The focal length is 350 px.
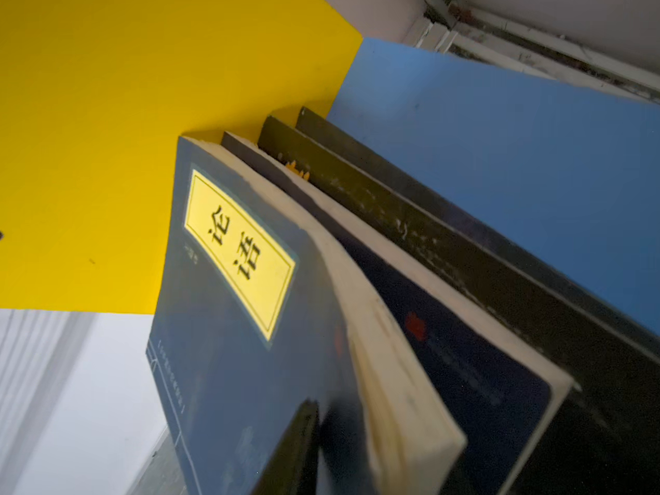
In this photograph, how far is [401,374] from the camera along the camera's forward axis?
0.235 ft

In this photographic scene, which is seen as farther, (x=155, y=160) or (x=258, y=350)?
(x=155, y=160)

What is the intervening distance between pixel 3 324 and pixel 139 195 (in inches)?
14.87

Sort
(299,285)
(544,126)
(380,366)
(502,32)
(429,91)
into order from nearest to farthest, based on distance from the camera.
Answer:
(380,366)
(299,285)
(544,126)
(429,91)
(502,32)

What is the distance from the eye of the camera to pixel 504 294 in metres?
0.101

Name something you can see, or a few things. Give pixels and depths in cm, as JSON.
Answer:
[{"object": "yellow label", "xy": [260, 287], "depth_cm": 12.6}]

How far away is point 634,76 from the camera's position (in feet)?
0.840

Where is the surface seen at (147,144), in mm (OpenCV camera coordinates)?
(-88, -48, 178)

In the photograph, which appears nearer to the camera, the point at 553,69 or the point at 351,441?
the point at 351,441

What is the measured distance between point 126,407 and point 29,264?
0.508 meters

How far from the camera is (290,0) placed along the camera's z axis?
0.580 feet

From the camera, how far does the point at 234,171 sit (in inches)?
5.58

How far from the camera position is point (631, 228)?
105mm

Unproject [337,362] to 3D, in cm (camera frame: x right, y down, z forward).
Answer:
(0.2, 2.5, 8.3)

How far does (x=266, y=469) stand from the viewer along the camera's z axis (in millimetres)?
74

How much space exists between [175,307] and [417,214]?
13.6 centimetres

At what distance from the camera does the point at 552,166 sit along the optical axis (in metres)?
0.123

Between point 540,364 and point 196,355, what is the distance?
0.467 feet
